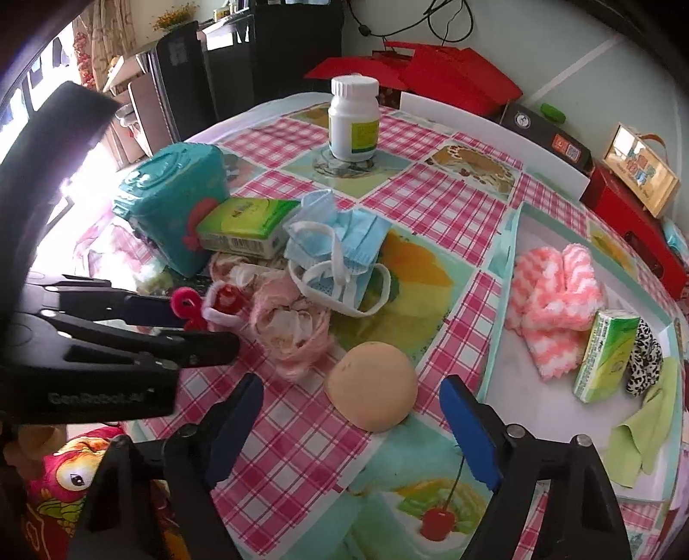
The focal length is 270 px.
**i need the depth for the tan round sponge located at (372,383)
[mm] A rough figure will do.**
134

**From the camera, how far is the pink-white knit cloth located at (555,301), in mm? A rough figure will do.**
137

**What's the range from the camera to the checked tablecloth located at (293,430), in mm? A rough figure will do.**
133

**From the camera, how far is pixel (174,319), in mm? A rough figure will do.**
149

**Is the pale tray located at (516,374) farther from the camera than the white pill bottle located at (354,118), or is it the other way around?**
white pill bottle

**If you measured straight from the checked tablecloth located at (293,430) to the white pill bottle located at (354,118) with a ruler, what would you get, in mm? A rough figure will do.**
286

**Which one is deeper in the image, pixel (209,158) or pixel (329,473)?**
pixel (209,158)

